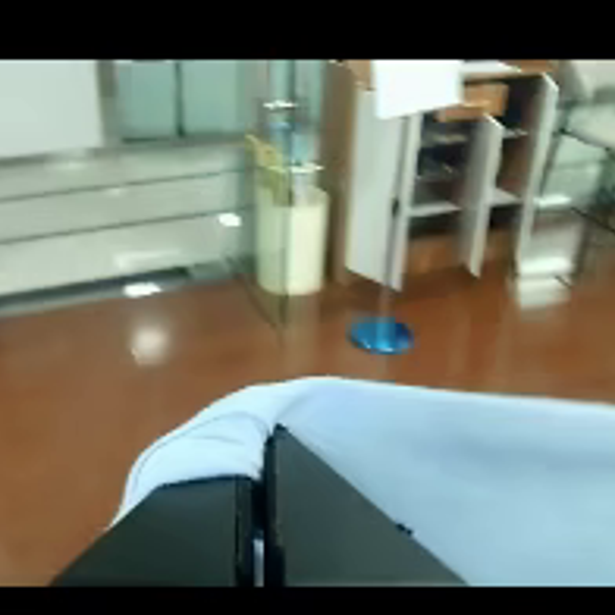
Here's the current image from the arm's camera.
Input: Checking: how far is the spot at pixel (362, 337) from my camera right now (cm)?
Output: 268.4 centimetres
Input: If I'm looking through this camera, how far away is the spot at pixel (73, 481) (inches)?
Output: 77.3 inches
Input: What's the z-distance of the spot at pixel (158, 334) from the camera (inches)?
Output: 105.0 inches
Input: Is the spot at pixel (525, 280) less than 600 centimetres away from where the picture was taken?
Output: Yes
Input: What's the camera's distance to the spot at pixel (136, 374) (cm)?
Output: 243.1 centimetres
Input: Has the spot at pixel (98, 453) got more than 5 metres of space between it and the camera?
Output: No
